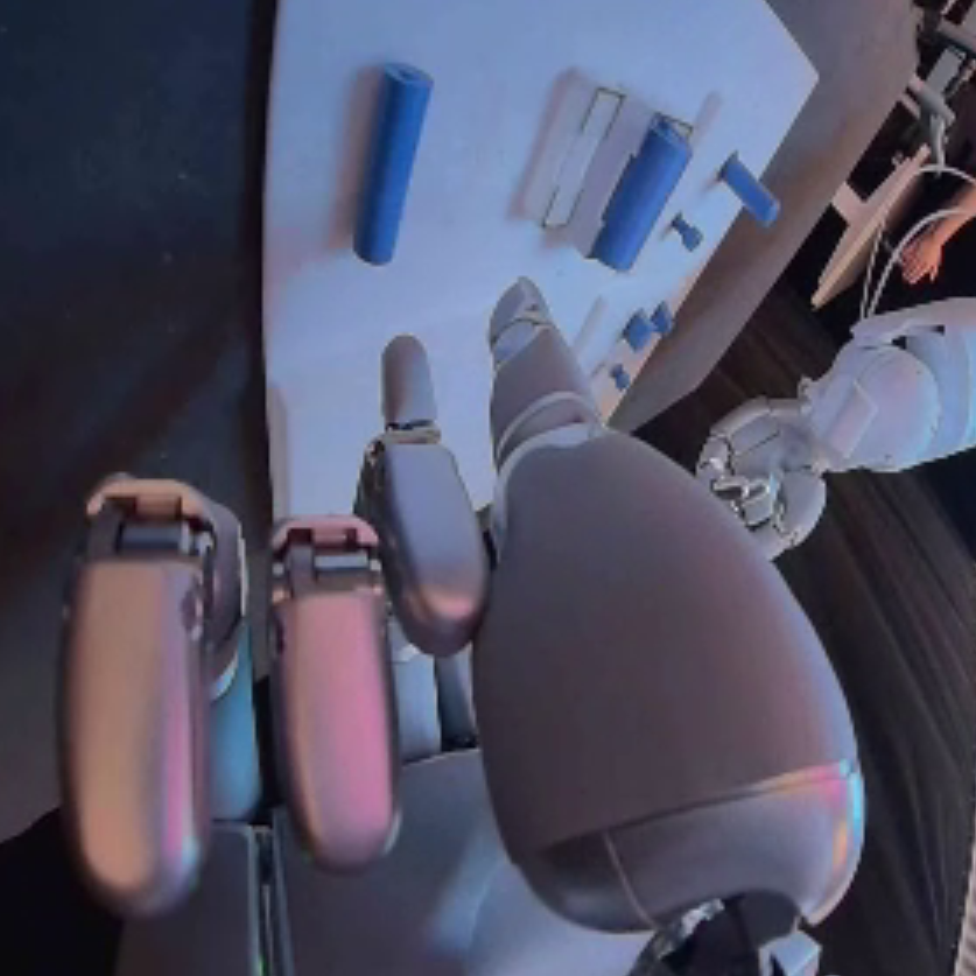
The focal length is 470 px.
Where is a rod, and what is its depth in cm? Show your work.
Pixel: (393, 159)
Endpoints: (372, 264), (408, 68)
Apparent size = sqrt((408 - 372)^2 + (264 - 68)^2) = 199 px
Actual size: about 4.9 cm
Distance from the camera = focal length * actual size / apparent size = 470 * 4.9 / 199 = 11.6 cm
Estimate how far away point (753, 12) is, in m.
0.18
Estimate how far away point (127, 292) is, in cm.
10.4
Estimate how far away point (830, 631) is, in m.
1.16
